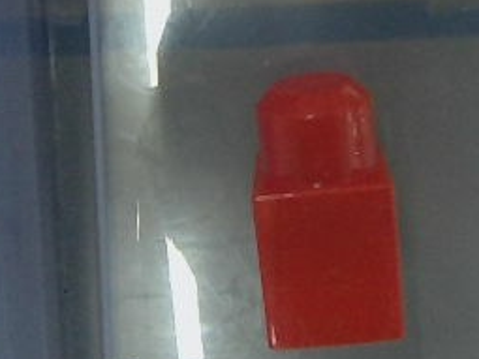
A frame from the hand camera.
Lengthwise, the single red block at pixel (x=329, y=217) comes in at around 6 centimeters.
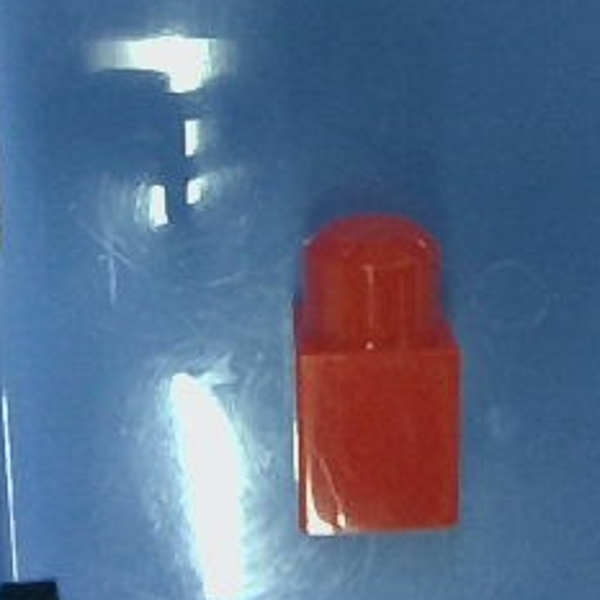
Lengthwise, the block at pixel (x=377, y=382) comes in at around 6 centimeters.
